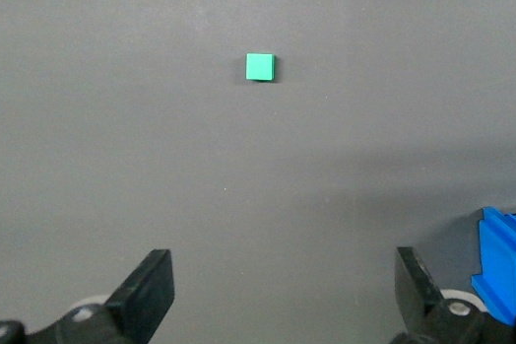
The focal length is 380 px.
Input: 90cm forward along the gripper axis — would that still leave it short of the green cube? Yes or no?
Output: No.
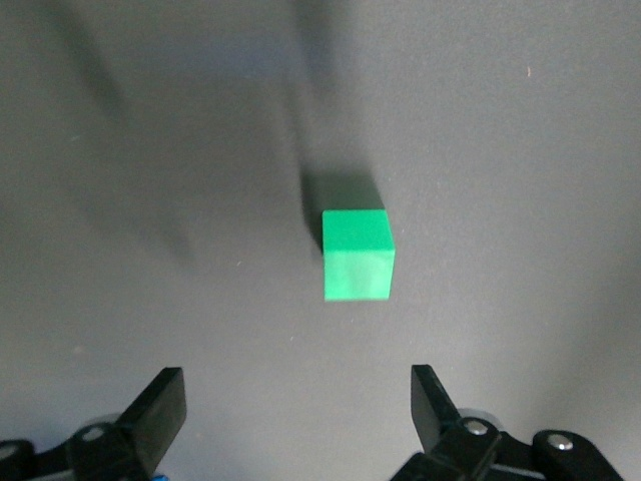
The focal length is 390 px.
Input: 1.5cm forward along the gripper axis — would that still leave it short of the green cube at (355, 254)? Yes or no?
Output: Yes.
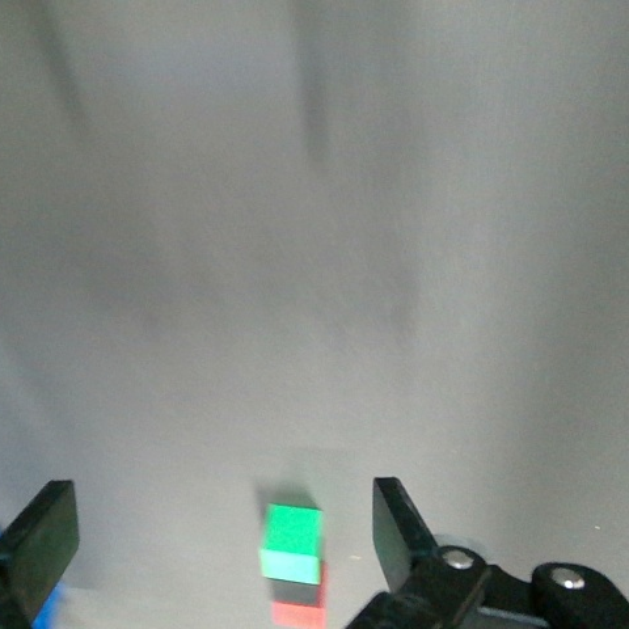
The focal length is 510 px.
Input: 13cm forward along the gripper axis — would that still leave it short of the green cube at (294, 531)? Yes or no?
Output: Yes.
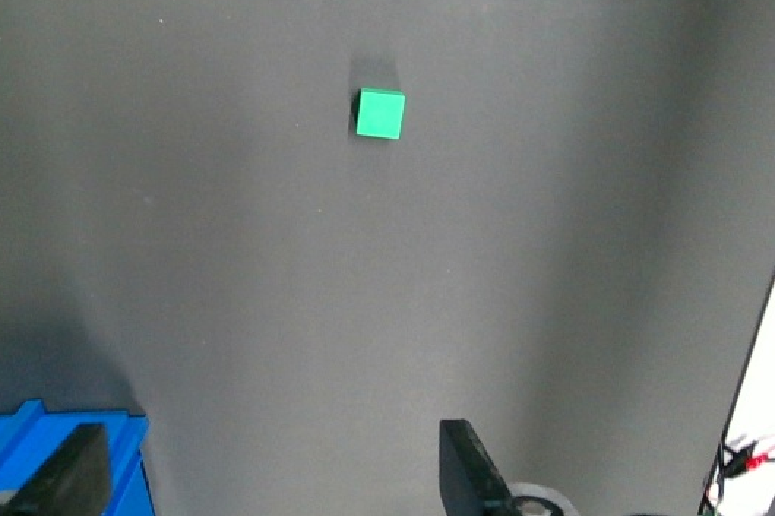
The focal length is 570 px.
Input: 24cm forward along the gripper axis — would that still leave it short of the green cube at (380, 114)? Yes or no?
Output: Yes.
